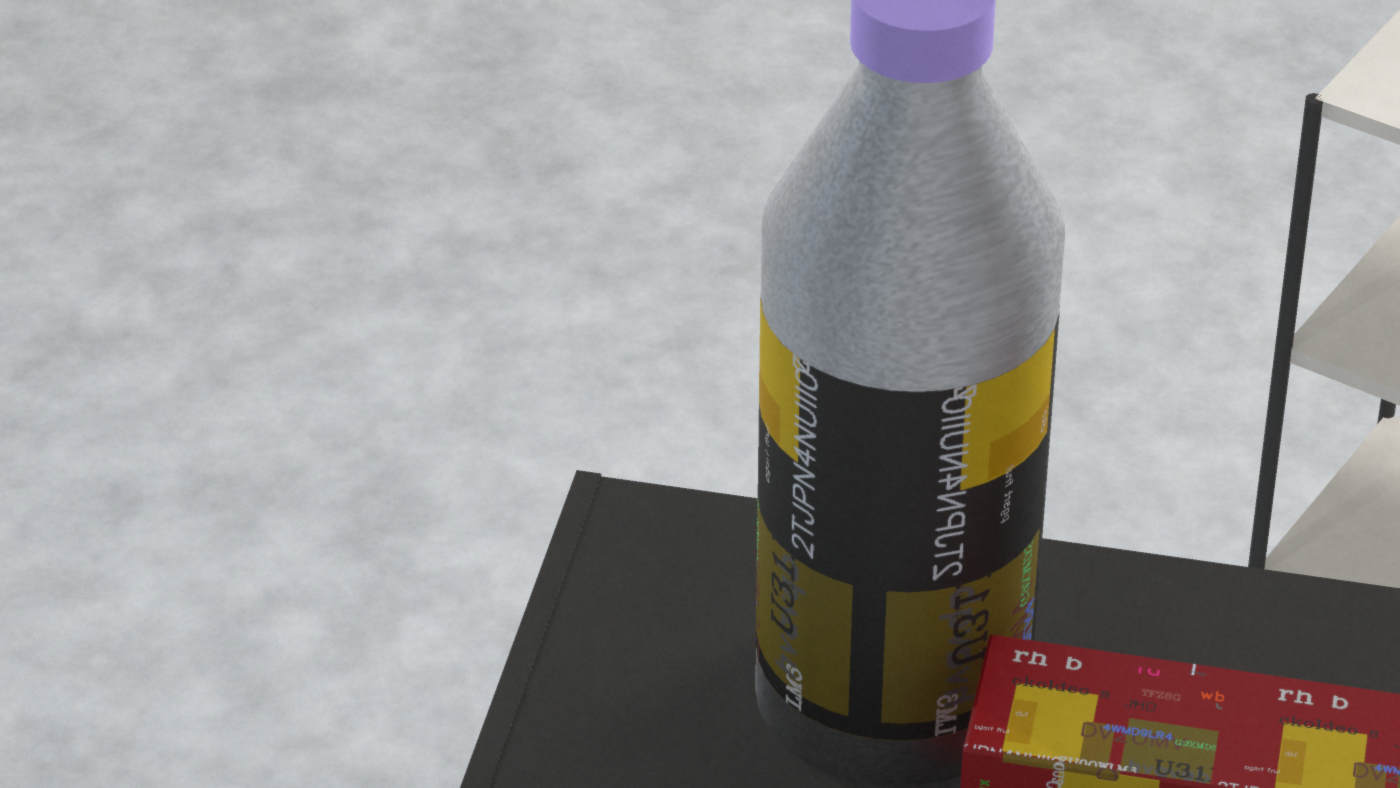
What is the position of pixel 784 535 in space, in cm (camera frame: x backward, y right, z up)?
(-86.4, 1.9, -3.2)

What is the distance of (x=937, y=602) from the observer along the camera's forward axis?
858 millimetres

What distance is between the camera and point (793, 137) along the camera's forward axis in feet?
11.257

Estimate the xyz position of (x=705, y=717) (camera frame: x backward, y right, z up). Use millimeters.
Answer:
(-912, 1, -77)

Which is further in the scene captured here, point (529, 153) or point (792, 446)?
point (529, 153)

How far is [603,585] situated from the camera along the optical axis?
948 mm

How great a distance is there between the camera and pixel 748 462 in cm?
308.4

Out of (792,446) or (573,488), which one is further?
(573,488)

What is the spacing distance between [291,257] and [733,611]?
7.828ft

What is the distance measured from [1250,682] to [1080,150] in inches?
101.86

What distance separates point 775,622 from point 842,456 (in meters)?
0.064

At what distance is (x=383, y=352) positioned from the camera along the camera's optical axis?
3.193 meters

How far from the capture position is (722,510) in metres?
0.970

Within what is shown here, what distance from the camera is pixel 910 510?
0.840 meters

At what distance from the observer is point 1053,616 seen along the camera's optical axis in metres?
0.940

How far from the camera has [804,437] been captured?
0.840 meters

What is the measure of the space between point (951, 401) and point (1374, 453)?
152.4cm

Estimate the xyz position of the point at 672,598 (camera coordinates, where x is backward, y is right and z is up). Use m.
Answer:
(-0.945, -0.007, -0.051)

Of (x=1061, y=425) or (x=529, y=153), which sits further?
(x=529, y=153)

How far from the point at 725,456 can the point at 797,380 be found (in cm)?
225.8

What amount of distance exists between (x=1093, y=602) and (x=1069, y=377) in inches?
87.98

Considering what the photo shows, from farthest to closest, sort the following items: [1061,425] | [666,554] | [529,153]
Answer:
[529,153] > [1061,425] > [666,554]

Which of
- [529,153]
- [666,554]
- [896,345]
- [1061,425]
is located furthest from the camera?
[529,153]
